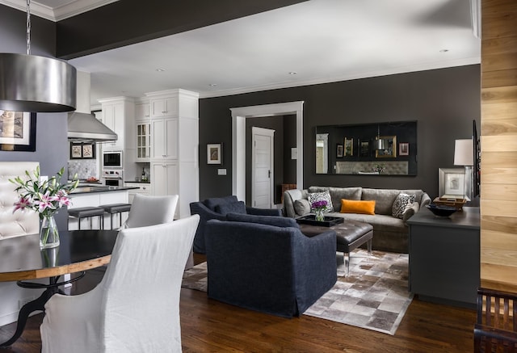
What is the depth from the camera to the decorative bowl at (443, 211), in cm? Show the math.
Opposite edges: (426, 207), (456, 211)
True span across the line of sight ~ 28.5 cm
Span in pixels = sqrt((456 - 426)**2 + (211 - 207)**2) = 30 px
Focal length ~ 370 px
Depth = focal length * true span / span in pixels = 370 * 28.5 / 30 = 351.5 cm
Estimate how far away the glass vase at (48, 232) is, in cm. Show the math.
Opposite edges: (46, 216), (50, 248)
True span across the line of sight ~ 20.1 cm
Span in pixels = sqrt((50 - 46)**2 + (248 - 216)**2) = 32 px
Depth = focal length * true span / span in pixels = 370 * 20.1 / 32 = 232.4 cm
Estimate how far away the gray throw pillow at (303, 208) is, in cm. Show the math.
Opposite edges: (301, 198), (301, 216)
True span across the line of sight ~ 26.7 cm
Span in pixels = 216 - 198 = 18 px
Depth = focal length * true span / span in pixels = 370 * 26.7 / 18 = 548.8 cm
